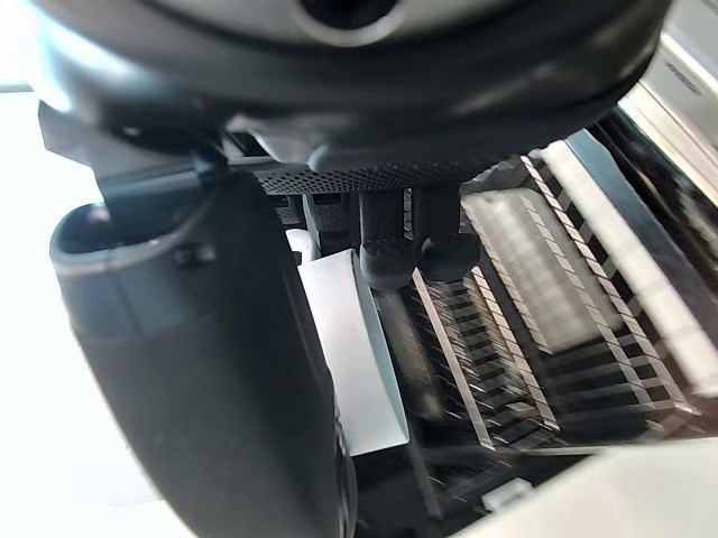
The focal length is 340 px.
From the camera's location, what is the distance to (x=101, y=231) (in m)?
0.049

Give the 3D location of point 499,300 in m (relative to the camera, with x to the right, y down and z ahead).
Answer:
(0.206, 0.040, 0.518)

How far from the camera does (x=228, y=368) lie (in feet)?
0.167

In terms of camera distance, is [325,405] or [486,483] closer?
[325,405]

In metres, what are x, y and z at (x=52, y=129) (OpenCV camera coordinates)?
(-0.043, -0.020, 0.046)

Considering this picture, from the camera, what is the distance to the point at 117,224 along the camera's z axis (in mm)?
49

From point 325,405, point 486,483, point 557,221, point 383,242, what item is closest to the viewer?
point 325,405

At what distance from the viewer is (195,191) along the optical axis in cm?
4.8

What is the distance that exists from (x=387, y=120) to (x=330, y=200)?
7.6cm

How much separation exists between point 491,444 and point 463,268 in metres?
0.390

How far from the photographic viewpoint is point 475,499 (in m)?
0.388

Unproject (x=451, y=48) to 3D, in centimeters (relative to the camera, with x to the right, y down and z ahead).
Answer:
(1.0, -2.7, 4.0)

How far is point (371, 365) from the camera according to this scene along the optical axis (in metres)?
0.106

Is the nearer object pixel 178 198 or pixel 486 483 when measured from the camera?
pixel 178 198

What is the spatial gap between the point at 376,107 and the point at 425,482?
43.2 cm

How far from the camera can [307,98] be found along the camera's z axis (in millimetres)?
43

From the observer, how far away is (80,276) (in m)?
0.043

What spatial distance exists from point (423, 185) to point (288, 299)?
0.058 m

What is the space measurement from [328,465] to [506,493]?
0.427 m

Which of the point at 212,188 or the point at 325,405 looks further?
the point at 325,405

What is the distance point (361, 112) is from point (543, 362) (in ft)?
1.760

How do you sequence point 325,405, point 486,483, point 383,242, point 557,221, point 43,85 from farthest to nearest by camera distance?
1. point 557,221
2. point 486,483
3. point 383,242
4. point 325,405
5. point 43,85

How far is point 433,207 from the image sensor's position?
11.1 centimetres
